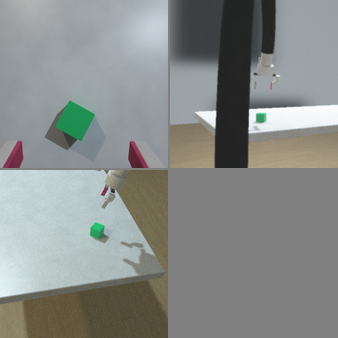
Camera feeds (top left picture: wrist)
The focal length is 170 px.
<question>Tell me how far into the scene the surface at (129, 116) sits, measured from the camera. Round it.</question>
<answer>23 cm</answer>
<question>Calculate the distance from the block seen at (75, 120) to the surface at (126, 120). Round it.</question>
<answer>8 cm</answer>
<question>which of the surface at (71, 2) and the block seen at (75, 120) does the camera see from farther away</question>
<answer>The surface at (71, 2)</answer>
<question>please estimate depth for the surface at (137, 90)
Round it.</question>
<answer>23 cm</answer>
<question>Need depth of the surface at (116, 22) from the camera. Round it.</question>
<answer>24 cm</answer>
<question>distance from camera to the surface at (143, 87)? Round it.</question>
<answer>23 cm</answer>
